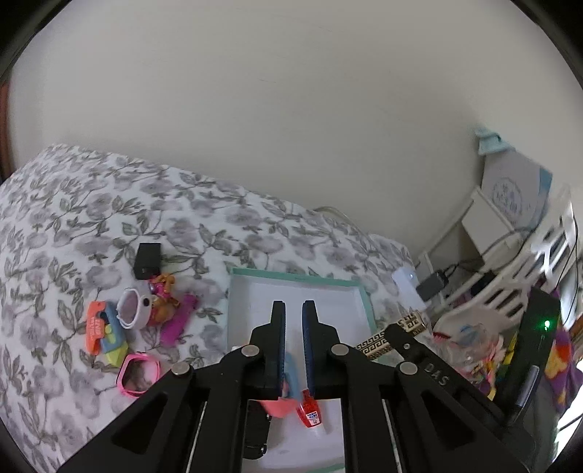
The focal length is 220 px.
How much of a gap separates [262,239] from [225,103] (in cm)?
31.7

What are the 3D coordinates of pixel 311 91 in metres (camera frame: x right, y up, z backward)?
(0.043, 0.331, -0.379)

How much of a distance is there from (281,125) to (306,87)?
0.342ft

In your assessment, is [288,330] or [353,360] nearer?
[353,360]

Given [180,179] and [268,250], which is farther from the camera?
[180,179]

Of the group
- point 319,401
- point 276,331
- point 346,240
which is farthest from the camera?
point 346,240

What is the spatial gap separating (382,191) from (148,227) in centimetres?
53.2

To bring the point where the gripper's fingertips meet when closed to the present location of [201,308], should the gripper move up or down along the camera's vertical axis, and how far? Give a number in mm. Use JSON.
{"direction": "down", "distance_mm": 47}

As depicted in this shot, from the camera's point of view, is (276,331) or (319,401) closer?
(276,331)

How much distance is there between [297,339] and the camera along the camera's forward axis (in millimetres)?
308

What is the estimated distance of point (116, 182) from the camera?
0.378 m

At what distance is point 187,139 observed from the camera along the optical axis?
1.485 feet

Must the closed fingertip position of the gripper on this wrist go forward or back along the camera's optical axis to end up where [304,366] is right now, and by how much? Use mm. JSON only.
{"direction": "forward", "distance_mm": 151}

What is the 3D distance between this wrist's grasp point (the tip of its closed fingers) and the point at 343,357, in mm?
61

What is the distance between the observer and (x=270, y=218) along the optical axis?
46.8 centimetres

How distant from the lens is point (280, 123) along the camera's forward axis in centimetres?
43.3

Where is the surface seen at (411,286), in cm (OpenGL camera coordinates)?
(27.0, -8.1, -44.5)

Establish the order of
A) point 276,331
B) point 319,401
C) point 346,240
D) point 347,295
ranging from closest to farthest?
point 276,331 < point 319,401 < point 347,295 < point 346,240

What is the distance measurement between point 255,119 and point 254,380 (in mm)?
493

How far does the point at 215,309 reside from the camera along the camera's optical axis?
29.9 cm

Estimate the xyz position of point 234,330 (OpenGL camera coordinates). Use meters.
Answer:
(-0.077, -0.110, -0.285)

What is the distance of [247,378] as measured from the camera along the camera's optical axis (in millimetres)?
65

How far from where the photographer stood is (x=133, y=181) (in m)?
0.398

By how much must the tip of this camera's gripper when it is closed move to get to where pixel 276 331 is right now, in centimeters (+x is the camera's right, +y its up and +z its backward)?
(-0.5, 0.1, 4.1)

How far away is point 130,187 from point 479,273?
0.827 meters

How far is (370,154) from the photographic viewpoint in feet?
1.524

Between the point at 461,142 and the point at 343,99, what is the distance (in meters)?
0.330
